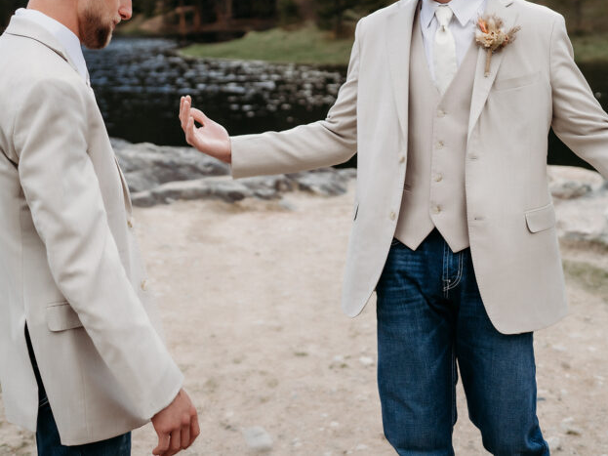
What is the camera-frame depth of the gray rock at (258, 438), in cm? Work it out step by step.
Edge pixels: (244, 439), (273, 440)
Real size parallel to the image plane ≈ 18.0 cm
Apparent size = √((273 − 244)² + (440 − 439)²) = 29 px
Focal length ≈ 760 px
Depth = focal length × real size ÷ apparent size = 760 × 18.0 ÷ 29 = 471.7 cm
